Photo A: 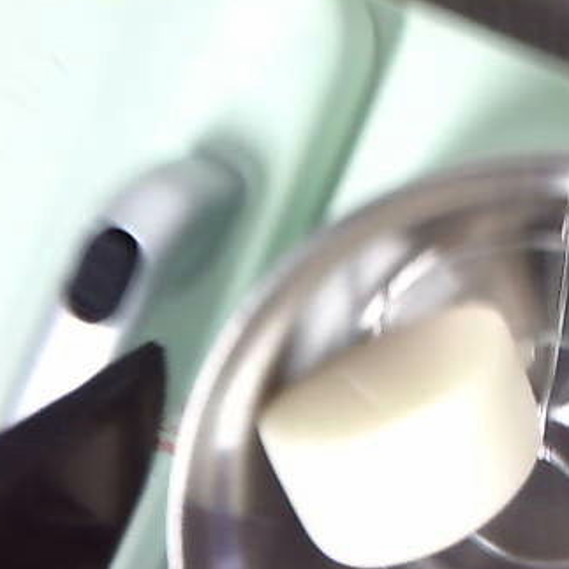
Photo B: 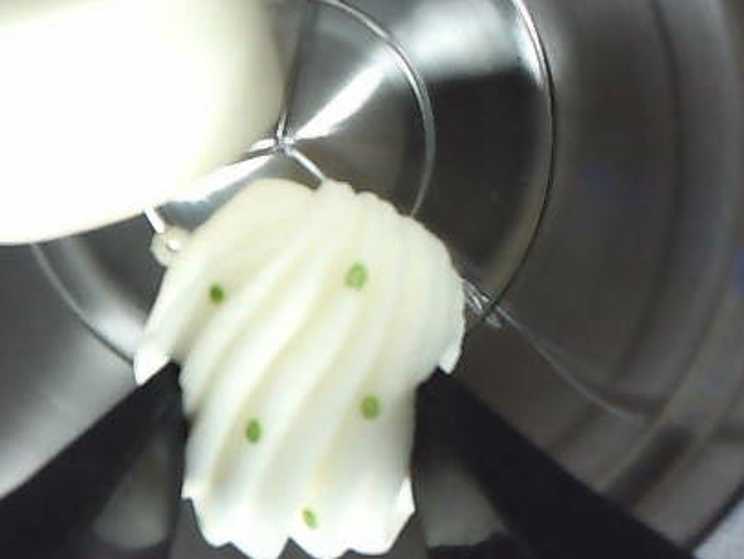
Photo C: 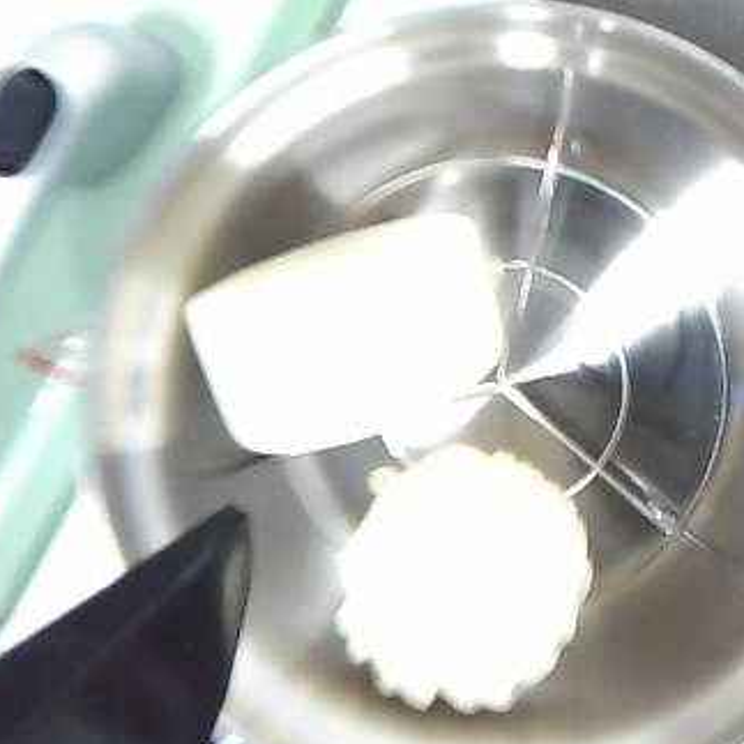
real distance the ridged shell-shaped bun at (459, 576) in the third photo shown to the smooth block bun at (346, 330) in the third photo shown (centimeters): 6.0
